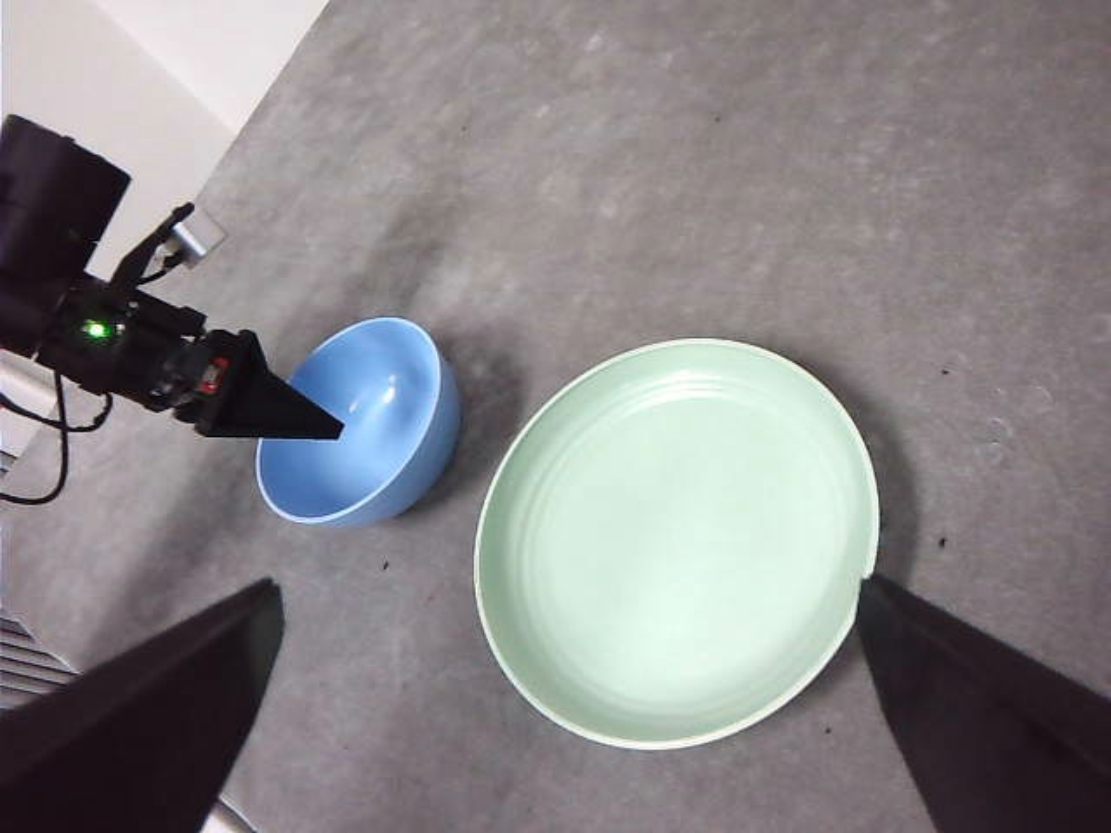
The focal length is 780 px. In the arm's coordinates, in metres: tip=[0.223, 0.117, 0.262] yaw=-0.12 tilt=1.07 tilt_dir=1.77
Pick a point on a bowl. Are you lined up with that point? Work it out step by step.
Bowl: pixel (374, 443)
Where the gripper would land if lowered vertically: (885, 819)
Error right in the picture ≈ -0.265 m
Error up in the picture ≈ 0.231 m
Picture right, in the arm's axes = (cos(yaw), sin(yaw)) = (cos(-0.12), sin(-0.12)) = (0.993, -0.120)
Picture up, in the arm's axes = (-sin(yaw), cos(yaw)) = (0.120, 0.993)
Move = error right × picture right + error up × picture up = -0.265 × (0.993, -0.120) + 0.231 × (0.120, 0.993) = (-0.235, 0.261) m
New position = tip + move = (0.223, 0.117) + (-0.235, 0.261) = (-0.012, 0.378) m
Length of the move = √((-0.235)² + 0.261²) = 0.351 m
Lined up (within 0.02 m)? 0.351 ≥ 0.02, so no
